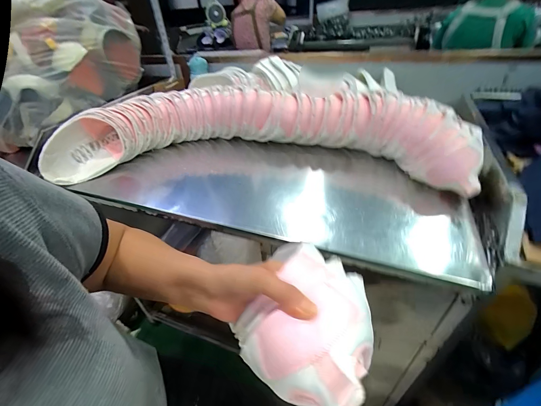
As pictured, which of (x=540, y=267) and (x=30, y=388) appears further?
(x=540, y=267)

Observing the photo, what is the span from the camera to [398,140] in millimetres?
614

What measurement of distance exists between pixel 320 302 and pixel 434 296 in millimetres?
310

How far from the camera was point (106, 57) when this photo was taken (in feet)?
3.315

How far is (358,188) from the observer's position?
69.8 cm

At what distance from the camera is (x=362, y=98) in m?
0.665

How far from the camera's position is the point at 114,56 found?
1.009 meters

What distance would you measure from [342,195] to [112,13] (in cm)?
105.2

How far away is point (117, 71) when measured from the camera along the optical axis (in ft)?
3.374

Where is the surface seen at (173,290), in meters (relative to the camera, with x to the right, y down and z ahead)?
(-0.112, 0.102, 0.301)

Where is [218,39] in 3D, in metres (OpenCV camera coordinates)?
(-0.494, -1.560, 2.465)

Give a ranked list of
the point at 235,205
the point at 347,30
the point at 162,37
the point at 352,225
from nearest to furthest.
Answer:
the point at 352,225, the point at 235,205, the point at 162,37, the point at 347,30

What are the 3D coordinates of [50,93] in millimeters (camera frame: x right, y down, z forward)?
(-623, -309, 733)

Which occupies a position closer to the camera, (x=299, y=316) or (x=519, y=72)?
(x=299, y=316)

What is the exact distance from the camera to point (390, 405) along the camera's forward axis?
0.750m

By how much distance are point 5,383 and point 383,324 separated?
57.7 cm

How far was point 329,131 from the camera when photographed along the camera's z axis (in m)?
0.695

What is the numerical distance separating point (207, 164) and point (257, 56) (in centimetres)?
49.3

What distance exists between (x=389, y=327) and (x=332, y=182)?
1.202ft

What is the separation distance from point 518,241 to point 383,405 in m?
0.651

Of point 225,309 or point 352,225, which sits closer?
point 225,309

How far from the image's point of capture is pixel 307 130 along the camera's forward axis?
28.45 inches

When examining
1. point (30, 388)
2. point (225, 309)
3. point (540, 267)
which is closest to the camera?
point (30, 388)
